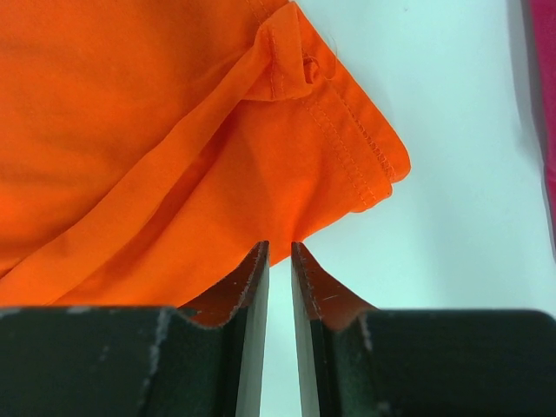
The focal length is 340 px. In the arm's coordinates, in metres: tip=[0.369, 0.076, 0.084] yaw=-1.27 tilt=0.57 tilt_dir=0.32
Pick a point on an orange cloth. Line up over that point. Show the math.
Orange cloth: pixel (130, 129)
Going straight down, the gripper lands at: (281, 209)
Gap right in the picture ≈ -0.086 m
Gap up in the picture ≈ 0.048 m
Picture right, in the arm's axes = (cos(yaw), sin(yaw)) = (cos(-1.27), sin(-1.27)) = (0.296, -0.955)
Picture up, in the arm's axes = (-sin(yaw), cos(yaw)) = (0.955, 0.296)
Move = gap right * picture right + gap up * picture up = -0.086 * (0.296, -0.955) + 0.048 * (0.955, 0.296) = (0.020, 0.096) m
Target = tip + move = (0.369, 0.076) + (0.020, 0.096) = (0.389, 0.172) m
Length of the move = sqrt(0.020^2 + 0.096^2) = 0.098 m
Already lined up (within 0.02 m)? 0.098 >= 0.02, so no
